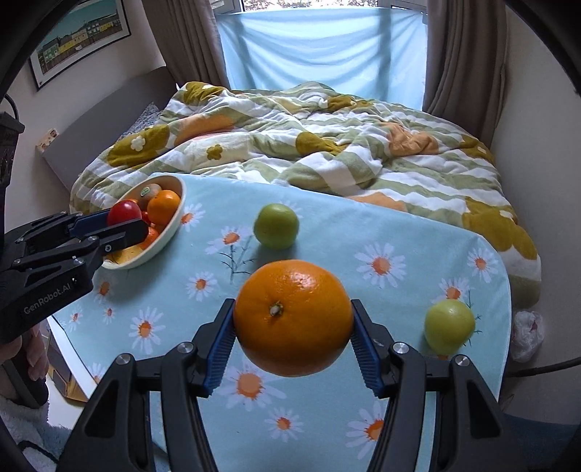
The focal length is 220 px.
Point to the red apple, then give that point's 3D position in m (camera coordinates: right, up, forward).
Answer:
(123, 212), at (-0.128, 0.027, 0.134)

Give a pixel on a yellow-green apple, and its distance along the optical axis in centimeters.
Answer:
[450, 326], 15.2 centimeters

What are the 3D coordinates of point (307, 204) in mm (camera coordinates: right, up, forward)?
(23, 61, 309)

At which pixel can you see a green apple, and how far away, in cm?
(276, 226), 23.9 cm

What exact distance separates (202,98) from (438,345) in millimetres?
1204

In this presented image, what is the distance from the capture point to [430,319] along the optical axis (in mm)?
175

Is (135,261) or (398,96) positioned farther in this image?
(398,96)

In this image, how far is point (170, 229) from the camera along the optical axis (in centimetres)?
27.7

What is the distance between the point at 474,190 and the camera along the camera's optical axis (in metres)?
0.490

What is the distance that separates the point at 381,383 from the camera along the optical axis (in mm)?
62

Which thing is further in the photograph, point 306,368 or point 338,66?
point 338,66

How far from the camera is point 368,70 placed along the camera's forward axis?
0.960 meters

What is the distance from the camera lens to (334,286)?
9.8 centimetres

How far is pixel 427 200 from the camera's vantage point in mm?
479

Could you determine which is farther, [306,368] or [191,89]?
[191,89]

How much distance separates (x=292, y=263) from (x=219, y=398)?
17.8 centimetres

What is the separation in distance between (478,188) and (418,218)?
18.79 inches

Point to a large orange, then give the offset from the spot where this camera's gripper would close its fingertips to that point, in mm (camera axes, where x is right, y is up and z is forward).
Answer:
(293,318), offset (0, 9, -44)

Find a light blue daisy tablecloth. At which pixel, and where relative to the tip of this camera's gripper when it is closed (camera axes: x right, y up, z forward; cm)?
[327, 254], offset (4.2, 2.9, 13.2)

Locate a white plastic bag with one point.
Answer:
[528, 330]

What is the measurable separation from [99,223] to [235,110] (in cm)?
85.4

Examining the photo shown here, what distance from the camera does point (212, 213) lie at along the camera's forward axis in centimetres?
32.3

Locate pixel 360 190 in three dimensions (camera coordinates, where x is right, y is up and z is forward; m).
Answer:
(0.188, 0.157, 0.569)
